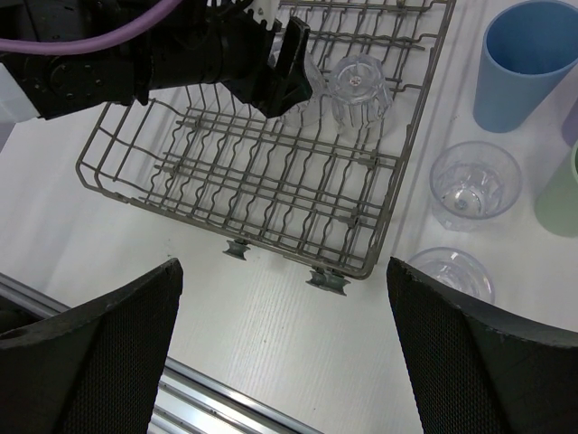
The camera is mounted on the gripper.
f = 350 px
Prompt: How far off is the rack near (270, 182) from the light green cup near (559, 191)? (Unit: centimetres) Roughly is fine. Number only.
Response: 33

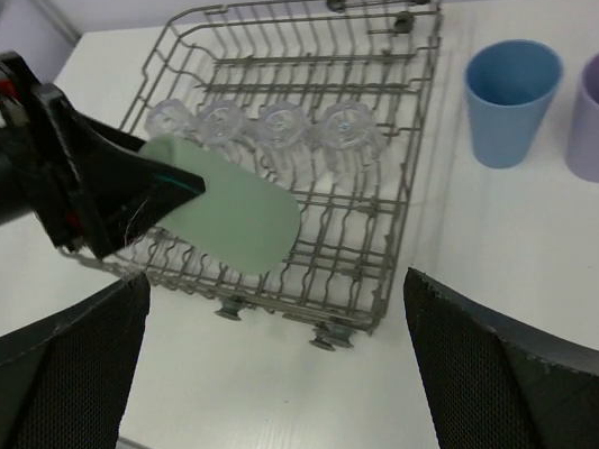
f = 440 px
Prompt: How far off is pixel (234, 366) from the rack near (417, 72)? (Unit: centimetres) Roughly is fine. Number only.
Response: 46

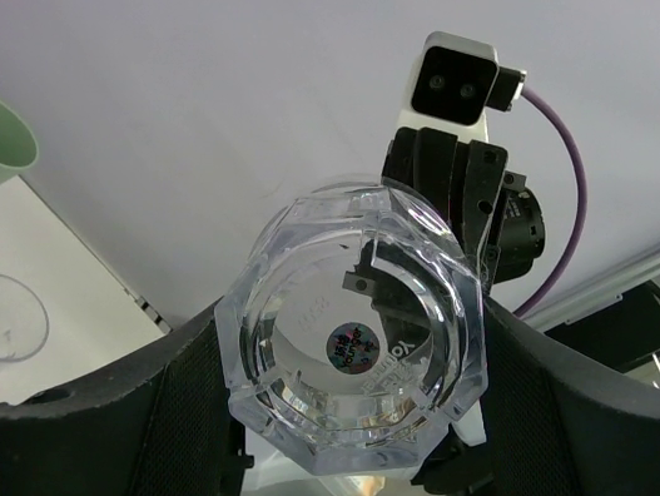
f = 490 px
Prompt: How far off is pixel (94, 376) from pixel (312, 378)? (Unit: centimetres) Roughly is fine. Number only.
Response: 5

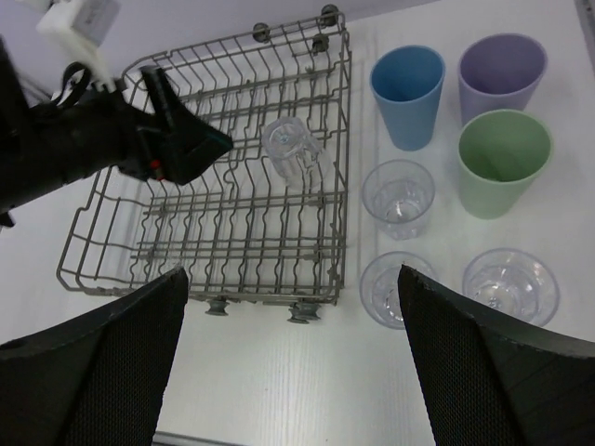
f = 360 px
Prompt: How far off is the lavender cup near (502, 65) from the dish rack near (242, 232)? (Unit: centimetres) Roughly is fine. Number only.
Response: 41

